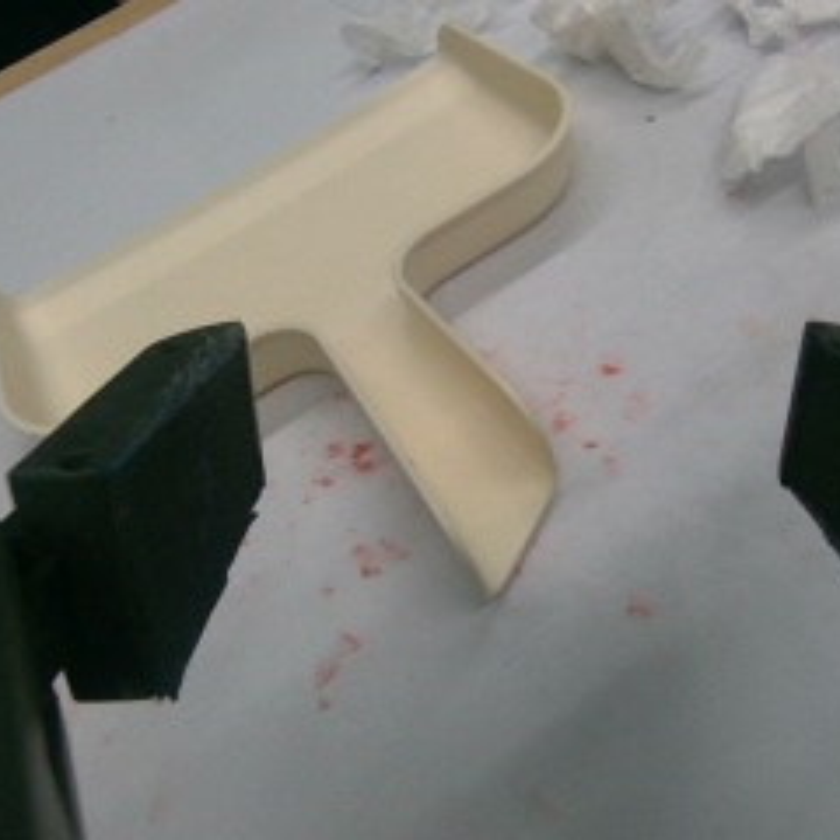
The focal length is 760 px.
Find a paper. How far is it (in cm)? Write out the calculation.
Location: (600, 43)
Edges: (554, 43), (701, 43)
Size in the image = 701 - 554 = 147 px
Physical size ~ 4.7 cm
Depth = focal length * physical size / size in the image = 760 * 4.7 / 147 = 24.3 cm
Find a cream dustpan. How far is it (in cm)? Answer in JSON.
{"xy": [309, 253], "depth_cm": 22.4}
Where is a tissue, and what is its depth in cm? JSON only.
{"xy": [813, 110], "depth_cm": 19.1}
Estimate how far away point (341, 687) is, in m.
0.14
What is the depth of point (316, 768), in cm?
13.6
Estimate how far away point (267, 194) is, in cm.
24.8
